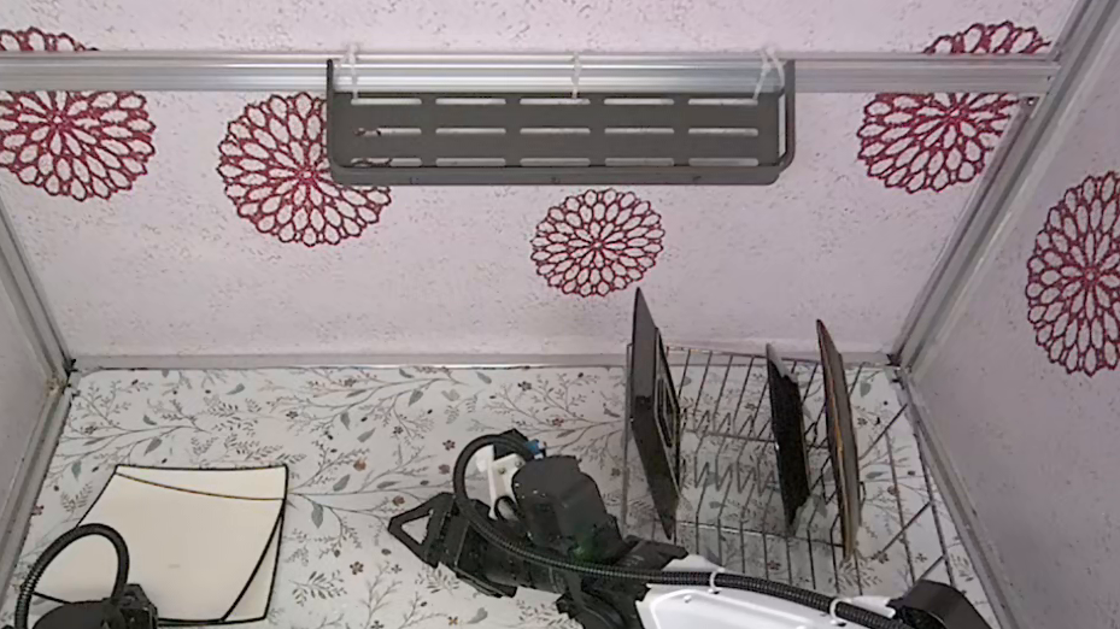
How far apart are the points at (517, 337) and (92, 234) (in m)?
0.569
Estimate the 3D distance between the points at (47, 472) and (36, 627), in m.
0.437
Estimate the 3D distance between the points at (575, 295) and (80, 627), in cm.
76.4
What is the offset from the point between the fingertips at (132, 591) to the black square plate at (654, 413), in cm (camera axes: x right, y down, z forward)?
54.2, -18.5, -1.6
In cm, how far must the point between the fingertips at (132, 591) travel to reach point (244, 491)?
19.0
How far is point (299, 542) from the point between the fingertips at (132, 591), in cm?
19.7
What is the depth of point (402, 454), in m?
1.138
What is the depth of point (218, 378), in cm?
121.9
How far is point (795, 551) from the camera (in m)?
1.027
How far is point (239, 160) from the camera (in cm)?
104.3
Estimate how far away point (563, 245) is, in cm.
115.2
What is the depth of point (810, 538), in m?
1.030
